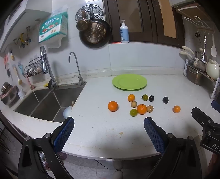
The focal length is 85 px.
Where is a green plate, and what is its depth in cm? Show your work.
Location: (129, 82)
Opposite edges: (111, 82), (147, 82)
Size in pixels = 147 - 111 = 36 px
Actual size ≈ 21.6 cm
Distance from the camera = focal length · actual size / size in pixels = 85 · 21.6 / 36 = 51.0 cm
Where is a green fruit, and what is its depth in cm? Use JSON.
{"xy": [133, 112], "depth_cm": 29.0}
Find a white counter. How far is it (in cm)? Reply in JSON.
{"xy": [96, 134], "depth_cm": 25.1}
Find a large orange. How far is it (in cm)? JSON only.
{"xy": [113, 105], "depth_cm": 31.8}
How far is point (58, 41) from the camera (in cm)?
44.8
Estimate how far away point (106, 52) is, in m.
0.560
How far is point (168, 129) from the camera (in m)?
0.219
